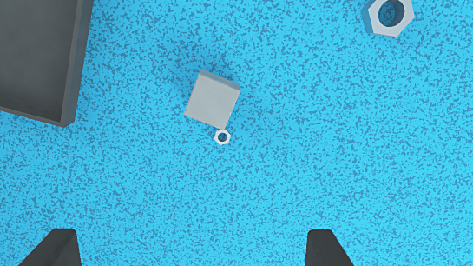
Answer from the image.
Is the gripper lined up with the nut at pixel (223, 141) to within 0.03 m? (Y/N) N.
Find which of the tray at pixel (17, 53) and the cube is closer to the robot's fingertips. The cube.
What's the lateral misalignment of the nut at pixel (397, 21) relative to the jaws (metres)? Right 0.174 m.
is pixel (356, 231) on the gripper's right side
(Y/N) Y.
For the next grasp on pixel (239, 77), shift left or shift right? Right.
